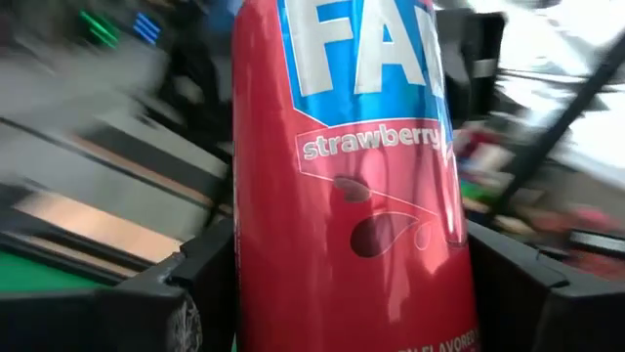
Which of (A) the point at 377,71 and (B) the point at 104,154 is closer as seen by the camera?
(A) the point at 377,71

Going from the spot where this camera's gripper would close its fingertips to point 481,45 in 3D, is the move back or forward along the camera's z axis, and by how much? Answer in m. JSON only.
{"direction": "forward", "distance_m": 0.070}

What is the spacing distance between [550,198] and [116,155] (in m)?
4.531

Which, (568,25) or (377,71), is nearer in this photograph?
(377,71)

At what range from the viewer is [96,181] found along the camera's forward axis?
2.016 m

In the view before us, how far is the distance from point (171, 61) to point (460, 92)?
3.508 ft

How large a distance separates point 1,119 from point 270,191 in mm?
2893

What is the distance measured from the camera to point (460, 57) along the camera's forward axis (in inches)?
5.91

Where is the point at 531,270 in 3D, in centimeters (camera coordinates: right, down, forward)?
(4.8, 2.0, 7.0)

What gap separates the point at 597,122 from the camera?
3.710 metres

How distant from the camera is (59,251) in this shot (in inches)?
21.45

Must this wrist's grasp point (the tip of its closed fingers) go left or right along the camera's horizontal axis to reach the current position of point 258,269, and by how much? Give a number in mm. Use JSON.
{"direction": "left", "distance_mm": 24}

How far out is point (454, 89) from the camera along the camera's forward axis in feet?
0.461

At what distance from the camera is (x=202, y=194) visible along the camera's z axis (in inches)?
98.66

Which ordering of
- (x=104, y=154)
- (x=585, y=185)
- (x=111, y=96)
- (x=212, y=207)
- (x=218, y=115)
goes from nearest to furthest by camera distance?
1. (x=218, y=115)
2. (x=212, y=207)
3. (x=104, y=154)
4. (x=111, y=96)
5. (x=585, y=185)

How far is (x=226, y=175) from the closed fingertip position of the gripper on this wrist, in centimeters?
94.2

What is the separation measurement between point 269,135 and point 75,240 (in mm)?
672

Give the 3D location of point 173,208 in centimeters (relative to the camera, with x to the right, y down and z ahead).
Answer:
(-97.5, 20.4, 216.9)

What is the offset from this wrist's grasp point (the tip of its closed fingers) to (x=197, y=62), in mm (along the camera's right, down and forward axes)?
(-77, -86, 70)

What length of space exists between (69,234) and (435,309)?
0.709 meters

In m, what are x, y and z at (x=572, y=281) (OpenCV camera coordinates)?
(0.053, 0.021, 0.064)

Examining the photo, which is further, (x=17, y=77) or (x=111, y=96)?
(x=111, y=96)

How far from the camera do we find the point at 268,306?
0.072 metres

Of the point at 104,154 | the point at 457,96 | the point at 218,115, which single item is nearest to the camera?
the point at 457,96

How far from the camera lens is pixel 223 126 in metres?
0.199

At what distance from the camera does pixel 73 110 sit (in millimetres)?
2613

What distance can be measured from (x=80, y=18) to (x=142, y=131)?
1983 millimetres
